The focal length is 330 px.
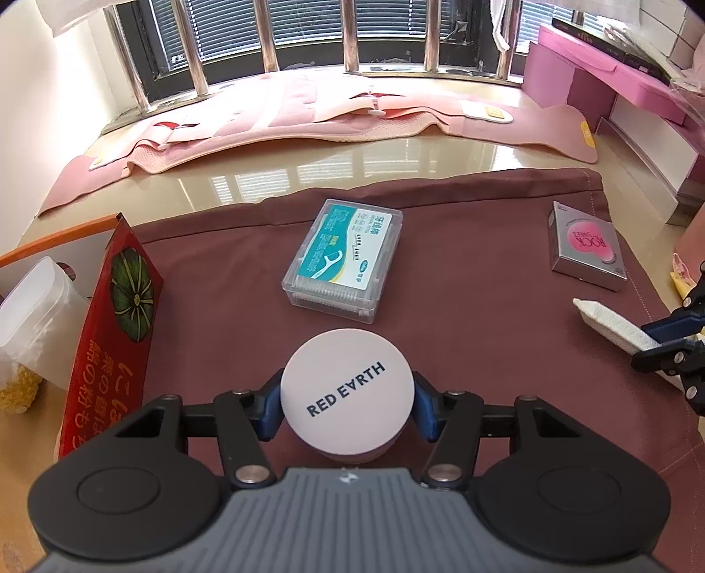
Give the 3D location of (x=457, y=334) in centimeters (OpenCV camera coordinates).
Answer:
(6.4, 2.2, 19.0)

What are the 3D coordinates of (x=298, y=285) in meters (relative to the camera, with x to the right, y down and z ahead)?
(-0.030, -0.007, 0.192)

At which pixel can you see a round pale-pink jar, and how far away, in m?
[348, 392], 0.126 m

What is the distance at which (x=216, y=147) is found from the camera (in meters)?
0.32

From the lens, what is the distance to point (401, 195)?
0.25 meters

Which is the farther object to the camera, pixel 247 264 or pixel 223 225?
pixel 223 225

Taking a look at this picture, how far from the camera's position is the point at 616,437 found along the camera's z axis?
140 mm

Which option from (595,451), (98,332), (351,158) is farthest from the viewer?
(351,158)

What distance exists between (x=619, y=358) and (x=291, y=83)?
20.08 inches

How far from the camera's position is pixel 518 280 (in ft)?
0.69

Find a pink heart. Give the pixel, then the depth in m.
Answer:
(586, 245), 0.207 m

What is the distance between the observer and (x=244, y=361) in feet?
0.61

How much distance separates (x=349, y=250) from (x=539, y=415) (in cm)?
14.7

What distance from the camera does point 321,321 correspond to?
0.652 ft

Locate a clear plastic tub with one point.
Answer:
[31,309]

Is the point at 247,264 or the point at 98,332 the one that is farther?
the point at 247,264

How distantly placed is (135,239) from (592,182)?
38.4cm

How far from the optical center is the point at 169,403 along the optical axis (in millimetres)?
87

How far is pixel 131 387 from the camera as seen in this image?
16.4 centimetres

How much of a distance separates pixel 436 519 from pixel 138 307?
210 millimetres
